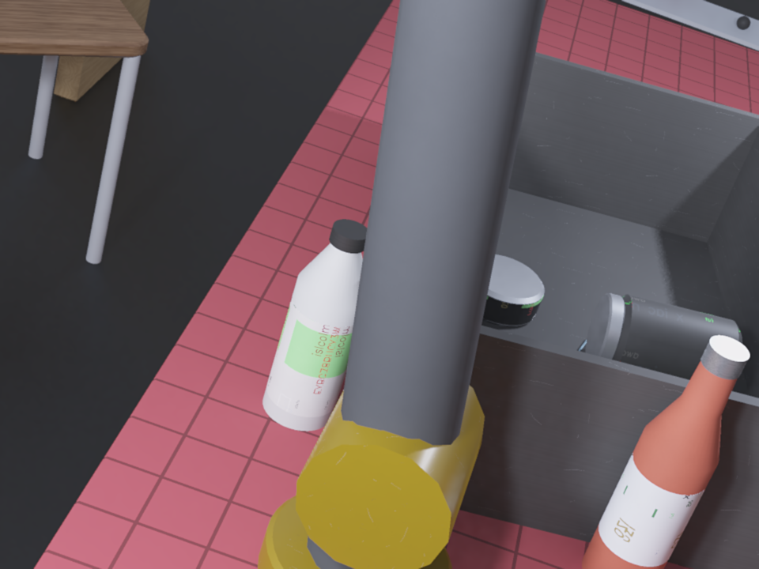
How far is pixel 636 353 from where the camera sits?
4.279 feet

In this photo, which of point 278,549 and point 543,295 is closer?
point 278,549

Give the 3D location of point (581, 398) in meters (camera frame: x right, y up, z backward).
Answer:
(0.155, -0.088, -1.080)

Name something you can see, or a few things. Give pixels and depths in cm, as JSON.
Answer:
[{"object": "can", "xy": [512, 293], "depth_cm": 138.0}]

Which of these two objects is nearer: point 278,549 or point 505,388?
point 278,549

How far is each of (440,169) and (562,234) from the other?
2.585ft

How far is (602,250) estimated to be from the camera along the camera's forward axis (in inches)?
62.31

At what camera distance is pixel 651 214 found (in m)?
1.656

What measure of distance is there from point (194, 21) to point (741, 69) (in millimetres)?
1826

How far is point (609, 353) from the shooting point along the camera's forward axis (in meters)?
1.309

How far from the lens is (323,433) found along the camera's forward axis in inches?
37.79

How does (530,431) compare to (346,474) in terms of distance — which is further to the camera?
(530,431)

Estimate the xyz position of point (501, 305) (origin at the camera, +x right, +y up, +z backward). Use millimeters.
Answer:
(120, -21, -1374)

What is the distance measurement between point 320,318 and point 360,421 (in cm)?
20.2

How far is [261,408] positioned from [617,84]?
0.626 metres

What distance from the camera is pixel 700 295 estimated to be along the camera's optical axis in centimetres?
155.6

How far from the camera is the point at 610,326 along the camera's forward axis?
4.277 ft

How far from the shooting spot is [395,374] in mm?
895
